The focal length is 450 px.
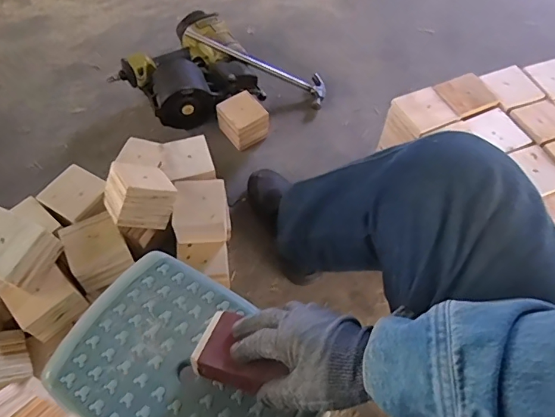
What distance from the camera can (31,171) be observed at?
105.3 cm

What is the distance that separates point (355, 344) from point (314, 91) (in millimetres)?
863

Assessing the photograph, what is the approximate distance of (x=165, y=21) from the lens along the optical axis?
129.7 centimetres

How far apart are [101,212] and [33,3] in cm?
94.8

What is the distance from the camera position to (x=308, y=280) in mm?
901

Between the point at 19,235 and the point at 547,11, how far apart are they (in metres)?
1.538

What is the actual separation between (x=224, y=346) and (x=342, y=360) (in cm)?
14.8

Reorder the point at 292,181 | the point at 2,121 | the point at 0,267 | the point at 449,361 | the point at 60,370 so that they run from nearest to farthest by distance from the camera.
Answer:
1. the point at 449,361
2. the point at 60,370
3. the point at 0,267
4. the point at 292,181
5. the point at 2,121

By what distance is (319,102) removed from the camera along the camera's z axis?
3.784 ft

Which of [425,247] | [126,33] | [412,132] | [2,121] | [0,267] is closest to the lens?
[425,247]

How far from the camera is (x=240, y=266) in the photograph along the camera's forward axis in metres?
0.923

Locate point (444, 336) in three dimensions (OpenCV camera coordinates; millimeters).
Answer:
(138, 106, 370)

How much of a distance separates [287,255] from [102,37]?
0.902m

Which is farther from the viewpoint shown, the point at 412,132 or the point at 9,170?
the point at 9,170

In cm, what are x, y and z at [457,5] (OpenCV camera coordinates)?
(56.0, -63.4, 139.8)

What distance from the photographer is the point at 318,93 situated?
3.797 feet

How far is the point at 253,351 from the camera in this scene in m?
0.452

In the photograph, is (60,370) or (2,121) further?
(2,121)

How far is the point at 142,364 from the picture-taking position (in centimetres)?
53.4

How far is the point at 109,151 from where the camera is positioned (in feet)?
3.608

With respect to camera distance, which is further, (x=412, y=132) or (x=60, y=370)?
(x=412, y=132)

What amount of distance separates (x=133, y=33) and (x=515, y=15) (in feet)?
3.818

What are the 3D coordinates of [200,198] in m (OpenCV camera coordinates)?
(-0.141, -0.018, 0.824)
